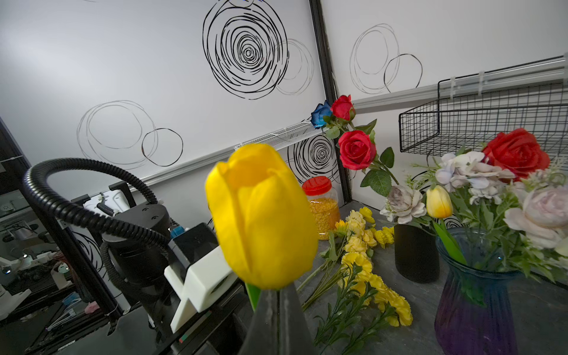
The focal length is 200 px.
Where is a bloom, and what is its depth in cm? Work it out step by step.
Location: (358, 151)
Endpoints: (355, 130), (359, 169)
Size in pixels = sqrt((359 - 355)^2 + (169 - 130)^2) = 39 px
Physical size: about 5.8 cm
Distance from the camera = focal length * physical size / size in pixels = 200 * 5.8 / 39 = 29.7 cm
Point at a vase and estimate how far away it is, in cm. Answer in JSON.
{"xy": [474, 328], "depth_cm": 31.3}
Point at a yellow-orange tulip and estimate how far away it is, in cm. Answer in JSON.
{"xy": [438, 202], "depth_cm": 29.5}
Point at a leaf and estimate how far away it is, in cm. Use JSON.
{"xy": [387, 156], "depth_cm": 38.8}
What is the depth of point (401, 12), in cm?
54.6
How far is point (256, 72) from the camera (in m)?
0.74
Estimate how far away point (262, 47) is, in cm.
73.4
